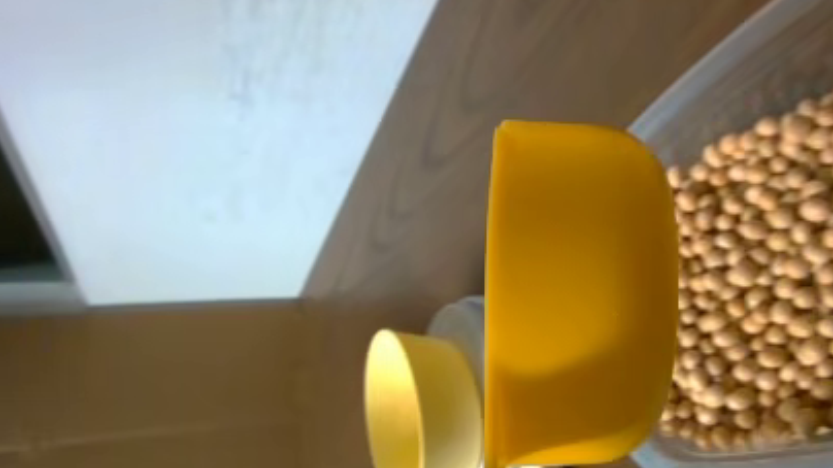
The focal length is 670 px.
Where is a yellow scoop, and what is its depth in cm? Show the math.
Position in the image: (584, 231)
Opposite edges: (516, 464), (528, 122)
Span in pixels = √((528 - 516)² + (464 - 122)²) = 342 px
Real span ≈ 5.4 cm
Distance from the camera = focal length · real span / span in pixels = 670 · 5.4 / 342 = 10.6 cm
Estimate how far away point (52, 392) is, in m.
1.064
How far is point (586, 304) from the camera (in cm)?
10.0
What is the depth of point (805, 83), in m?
0.182
